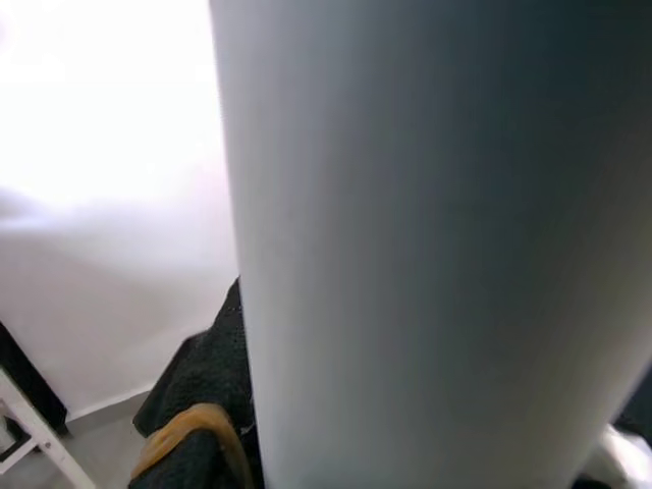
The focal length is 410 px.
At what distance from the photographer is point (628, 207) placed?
0.035 m

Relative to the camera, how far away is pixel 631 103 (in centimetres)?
3.1

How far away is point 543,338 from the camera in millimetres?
40

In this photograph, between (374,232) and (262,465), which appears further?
(262,465)

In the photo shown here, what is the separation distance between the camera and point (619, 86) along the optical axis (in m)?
0.031

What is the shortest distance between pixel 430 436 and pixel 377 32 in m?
0.043

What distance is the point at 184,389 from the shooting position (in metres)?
0.065

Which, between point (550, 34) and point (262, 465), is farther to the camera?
point (262, 465)

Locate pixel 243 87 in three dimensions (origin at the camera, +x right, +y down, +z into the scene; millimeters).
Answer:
(-8, -14, 39)

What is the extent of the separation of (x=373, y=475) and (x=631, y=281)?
39 mm

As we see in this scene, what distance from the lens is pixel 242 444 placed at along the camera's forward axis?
6.3 cm

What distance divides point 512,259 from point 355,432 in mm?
28

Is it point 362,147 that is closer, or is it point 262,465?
point 362,147

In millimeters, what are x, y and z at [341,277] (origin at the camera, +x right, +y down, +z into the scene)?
(2, 4, 41)

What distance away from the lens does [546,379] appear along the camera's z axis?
42 mm

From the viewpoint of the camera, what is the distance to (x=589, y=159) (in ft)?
0.107

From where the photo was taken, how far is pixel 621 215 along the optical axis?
3.5 cm

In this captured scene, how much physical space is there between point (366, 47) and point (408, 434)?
4.1cm

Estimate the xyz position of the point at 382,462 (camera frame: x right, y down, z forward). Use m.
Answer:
(0.007, 0.028, 0.051)

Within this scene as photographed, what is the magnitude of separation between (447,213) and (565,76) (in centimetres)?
1.3

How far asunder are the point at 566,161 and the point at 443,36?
0.54 inches
